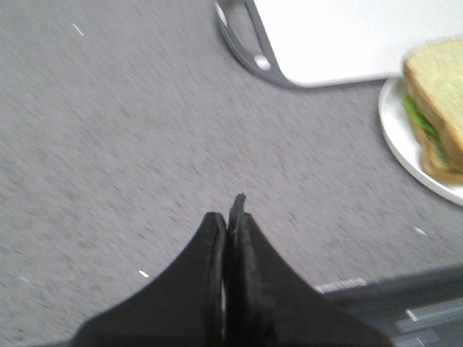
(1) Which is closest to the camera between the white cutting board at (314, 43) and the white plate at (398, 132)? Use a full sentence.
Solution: Out of the white cutting board at (314, 43) and the white plate at (398, 132), closest to the camera is the white plate.
